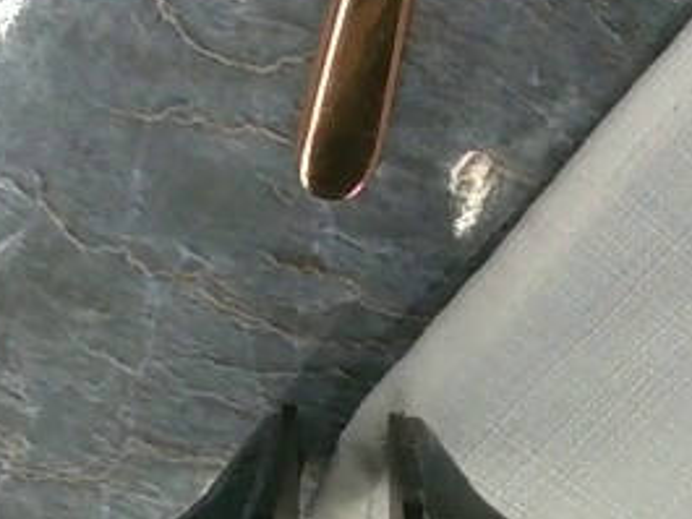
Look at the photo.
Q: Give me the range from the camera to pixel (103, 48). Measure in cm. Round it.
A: Pixel (103, 48) is at a depth of 13cm.
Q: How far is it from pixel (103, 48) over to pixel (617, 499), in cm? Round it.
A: As the crow flies, pixel (103, 48) to pixel (617, 499) is 10cm.
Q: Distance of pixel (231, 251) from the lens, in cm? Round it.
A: Looking through the camera, pixel (231, 251) is about 14cm away.
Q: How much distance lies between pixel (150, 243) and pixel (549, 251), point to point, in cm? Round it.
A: Measured in 3D, the distance from pixel (150, 243) to pixel (549, 251) is 6cm.
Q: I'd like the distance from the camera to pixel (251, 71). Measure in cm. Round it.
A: Pixel (251, 71) lies at roughly 14cm from the camera.
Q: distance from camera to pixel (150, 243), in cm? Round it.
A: Pixel (150, 243) appears at a camera distance of 14cm.
